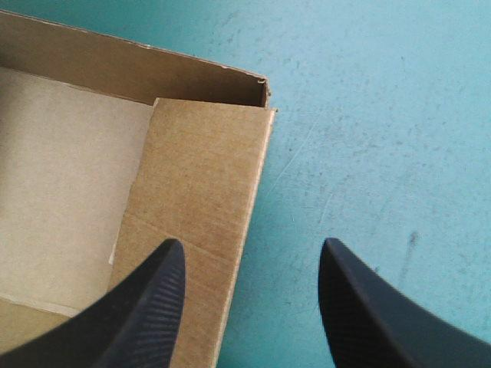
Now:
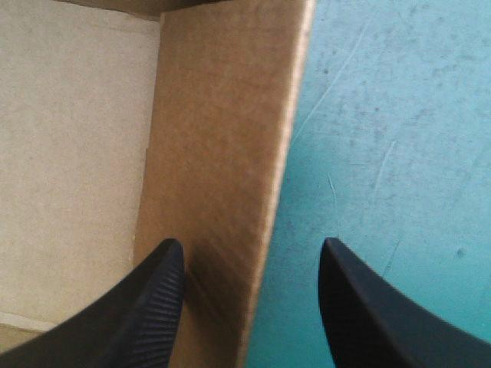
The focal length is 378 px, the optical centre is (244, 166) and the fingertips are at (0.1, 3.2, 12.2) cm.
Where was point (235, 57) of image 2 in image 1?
[230, 130]
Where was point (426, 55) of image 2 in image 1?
[349, 143]
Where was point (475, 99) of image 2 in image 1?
[379, 170]
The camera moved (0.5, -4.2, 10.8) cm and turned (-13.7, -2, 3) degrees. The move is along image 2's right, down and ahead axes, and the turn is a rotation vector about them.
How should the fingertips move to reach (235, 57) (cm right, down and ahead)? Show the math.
Same point in image 1: (230, 130)
Lens distortion: small, but there's too little parallax to triangulate reliably
Depth ≈ 10.9 cm
Right of the camera = (x − centre x) × depth ÷ focal length = (235 − 244) × 10.9 ÷ 378 = -0.3 cm
Down from the camera = (y − centre y) × depth ÷ focal length = (57 − 166) × 10.9 ÷ 378 = -3.1 cm
From the fingertips = (right, down, depth) − fingertips = (-0.3, -3.1, 10.9) − (0.1, 3.2, 12.2) = (-0.4, -6.3, -1.3) cm
Would closing now pinch that exact spot? no
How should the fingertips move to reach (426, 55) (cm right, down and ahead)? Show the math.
Same point in image 1: (349, 143)
Lens distortion: small
Corrected for the turn = (349, 143) rotated by (13.7, 2, -3) degrees = (365, 42)
Disparity in x = 365 − 426 = -61 px
Pixels from centre = 365 − 244 = 121 px
Depth = (focal length × move right − pixels from centre × move ahead) ÷ disparity = (378 × 0.5 − 121 × 10.8) ÷ (-61) = (189 − 1306.8) ÷ (-61) = -1117.8 ÷ (-61) = 18.3 cm
Right of the camera = (x − centre x) × depth ÷ focal length = (426 − 244) × 18.3 ÷ 378 = 8.8 cm
Down from the camera = (y − centre y) × depth ÷ focal length = (55 − 166) × 18.3 ÷ 378 = -5.4 cm
From the fingertips = (right, down, depth) − fingertips = (8.8, -5.4, 18.3) − (0.1, 3.2, 12.2) = (8.7, -8.6, 6.1) cm
Would closing now pinch that exact spot? no
